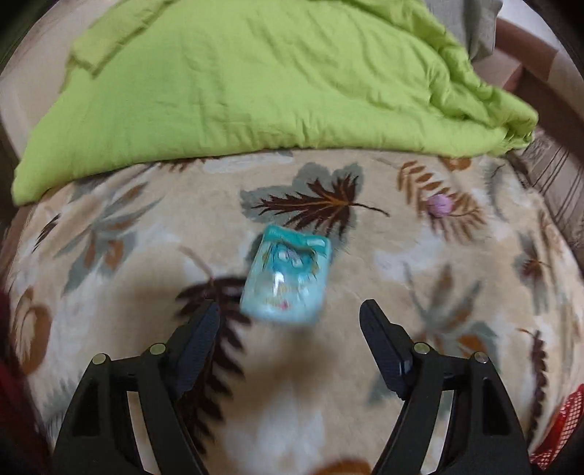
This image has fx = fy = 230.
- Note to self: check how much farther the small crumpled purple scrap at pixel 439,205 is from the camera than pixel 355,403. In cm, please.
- 8.9 centimetres
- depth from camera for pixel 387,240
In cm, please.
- 20.0 centimetres
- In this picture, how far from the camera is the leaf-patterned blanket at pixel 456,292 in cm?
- 17.1 centimetres
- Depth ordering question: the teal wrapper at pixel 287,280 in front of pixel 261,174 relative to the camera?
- Yes
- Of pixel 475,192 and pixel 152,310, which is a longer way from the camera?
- Pixel 475,192
